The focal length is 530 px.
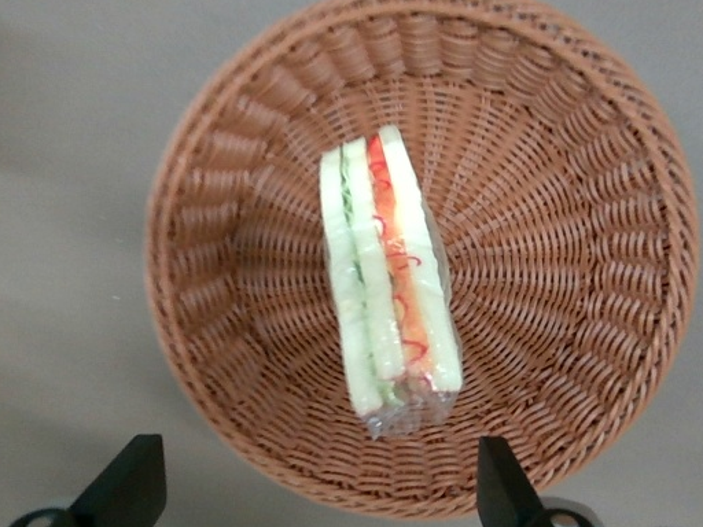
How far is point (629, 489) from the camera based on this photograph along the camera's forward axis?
0.361 metres

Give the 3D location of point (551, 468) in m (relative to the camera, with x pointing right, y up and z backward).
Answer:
(0.115, -0.118, -0.299)

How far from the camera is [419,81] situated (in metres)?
0.305

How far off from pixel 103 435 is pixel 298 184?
0.748 ft

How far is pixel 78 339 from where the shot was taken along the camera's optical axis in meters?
0.361

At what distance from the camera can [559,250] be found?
315 millimetres

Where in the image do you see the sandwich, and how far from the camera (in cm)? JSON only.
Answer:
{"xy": [389, 279], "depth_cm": 24.1}

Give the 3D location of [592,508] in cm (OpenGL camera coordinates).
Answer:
(17.0, -17.3, -36.5)

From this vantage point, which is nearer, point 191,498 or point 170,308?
point 170,308

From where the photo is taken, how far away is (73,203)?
0.342 m

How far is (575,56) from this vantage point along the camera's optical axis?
0.832 feet

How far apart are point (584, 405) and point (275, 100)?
24.7 cm

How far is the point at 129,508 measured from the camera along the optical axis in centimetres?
12.6

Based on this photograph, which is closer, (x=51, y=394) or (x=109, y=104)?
(x=109, y=104)

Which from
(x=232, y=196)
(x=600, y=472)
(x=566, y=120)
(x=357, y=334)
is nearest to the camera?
(x=357, y=334)

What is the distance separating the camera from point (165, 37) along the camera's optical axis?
0.319 m

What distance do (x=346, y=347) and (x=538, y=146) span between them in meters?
0.171

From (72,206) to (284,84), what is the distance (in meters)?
0.165
